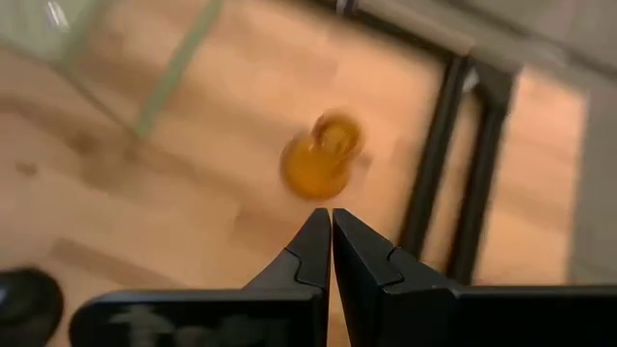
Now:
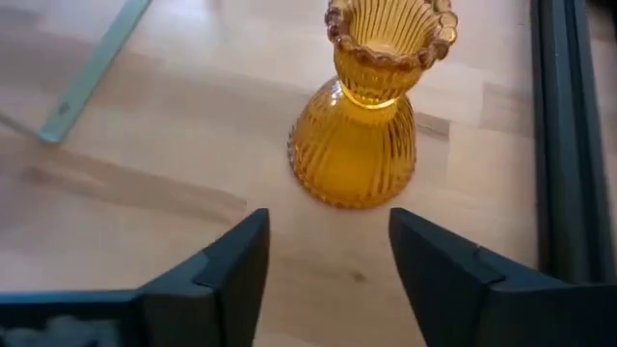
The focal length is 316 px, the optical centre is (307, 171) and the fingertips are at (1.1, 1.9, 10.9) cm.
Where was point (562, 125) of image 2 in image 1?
[428, 171]
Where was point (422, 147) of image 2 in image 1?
[354, 171]
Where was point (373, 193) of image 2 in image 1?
[323, 195]
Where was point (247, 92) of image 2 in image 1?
[261, 119]
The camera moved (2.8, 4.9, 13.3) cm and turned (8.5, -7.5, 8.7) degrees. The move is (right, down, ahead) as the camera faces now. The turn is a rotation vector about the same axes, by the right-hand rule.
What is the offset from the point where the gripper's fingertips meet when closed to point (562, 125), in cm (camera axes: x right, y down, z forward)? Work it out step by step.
Match in image 1: (428, 171)
Lens distortion: small
Corrected for the turn = (428, 171) rotated by (-8.5, 7.5, -8.7) degrees = (481, 197)
Shift in x = 481 - 562 = -81 px
Pixels from centre = 481 - 307 = 174 px
Depth = (focal length * move right - pixels from centre * move ahead) / shift = (316 * 2.8 - 174 * 13.3) / (-81) = (884.8 - 2314.2) / (-81) = -1429.4 / (-81) = 17.6 cm
Right of the camera ≈ 14.4 cm
Down from the camera ≈ -2.6 cm
From the fingertips = (right, down, depth) - fingertips = (14.4, -2.6, 17.6) - (1.1, 1.9, 10.9) = (13.3, -4.5, 6.7) cm
Would the fingertips close on that exact spot? no
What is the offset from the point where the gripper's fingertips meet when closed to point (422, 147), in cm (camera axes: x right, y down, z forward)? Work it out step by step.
Match in image 1: (354, 171)
Lens distortion: small
Corrected for the turn = (354, 171) rotated by (-8.5, 7.5, -8.7) degrees = (401, 208)
Shift in y = 208 - 147 = 61 px
Pixels from centre = 208 - 171 = 37 px
Depth = (focal length * move down - pixels from centre * move ahead) / shift = (316 * 4.9 - 37 * 13.3) / 61 = (1548.4 - 492.1) / 61 = 1056.3 / 61 = 17.3 cm
Right of the camera = (x - centre x) * depth / focal length = (422 - 307) * 17.3 / 316 = 6.3 cm
Down from the camera = (y - centre y) * depth / focal length = (147 - 171) * 17.3 / 316 = -1.3 cm
From the fingertips = (right, down, depth) - fingertips = (6.3, -1.3, 17.3) - (1.1, 1.9, 10.9) = (5.2, -3.2, 6.4) cm
Would the fingertips close on that exact spot? no
